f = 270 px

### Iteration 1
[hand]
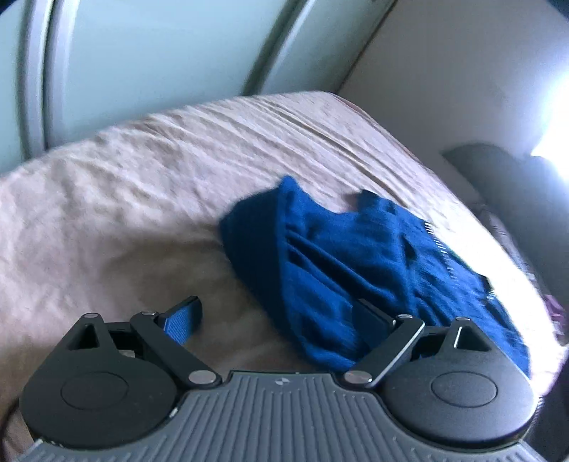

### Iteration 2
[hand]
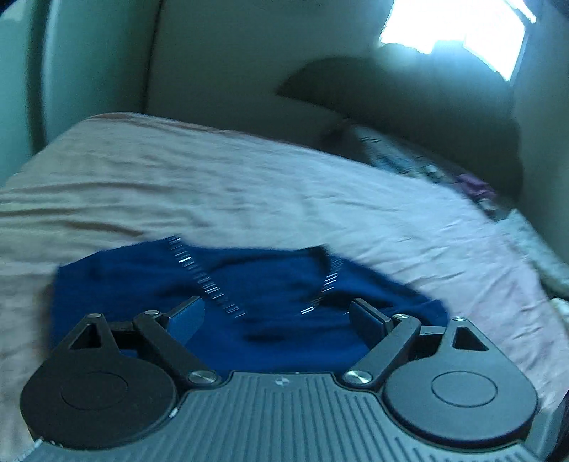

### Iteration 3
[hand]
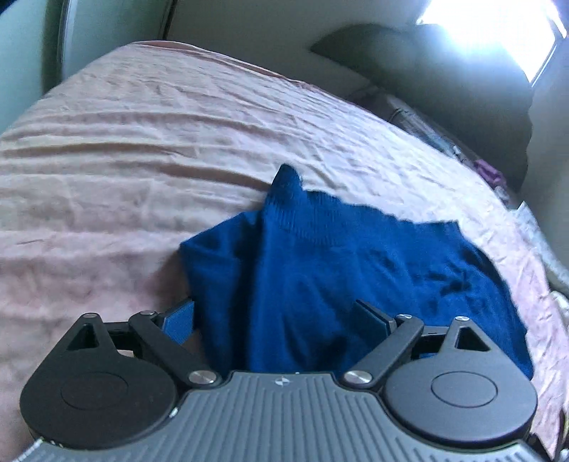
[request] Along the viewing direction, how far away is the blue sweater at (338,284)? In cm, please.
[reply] 17.6 cm
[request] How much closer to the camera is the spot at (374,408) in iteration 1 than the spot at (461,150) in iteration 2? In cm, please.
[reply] 130.8 cm
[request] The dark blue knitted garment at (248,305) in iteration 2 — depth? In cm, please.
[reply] 25.4 cm
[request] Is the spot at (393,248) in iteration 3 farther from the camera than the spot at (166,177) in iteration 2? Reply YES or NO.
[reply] NO
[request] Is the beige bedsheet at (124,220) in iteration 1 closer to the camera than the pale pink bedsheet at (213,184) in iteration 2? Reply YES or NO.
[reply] YES
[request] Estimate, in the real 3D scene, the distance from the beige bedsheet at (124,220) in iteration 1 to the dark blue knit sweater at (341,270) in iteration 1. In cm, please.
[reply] 16.7 cm
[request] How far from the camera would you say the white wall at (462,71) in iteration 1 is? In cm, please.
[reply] 96.2 cm
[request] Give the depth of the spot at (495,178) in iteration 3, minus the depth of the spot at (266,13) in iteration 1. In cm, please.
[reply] 40.4 cm
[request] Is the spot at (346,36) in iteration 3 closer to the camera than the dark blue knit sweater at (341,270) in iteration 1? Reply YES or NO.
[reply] NO
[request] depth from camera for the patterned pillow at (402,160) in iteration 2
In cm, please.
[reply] 88.5 cm
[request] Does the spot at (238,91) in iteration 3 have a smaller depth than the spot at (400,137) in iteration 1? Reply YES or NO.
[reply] YES
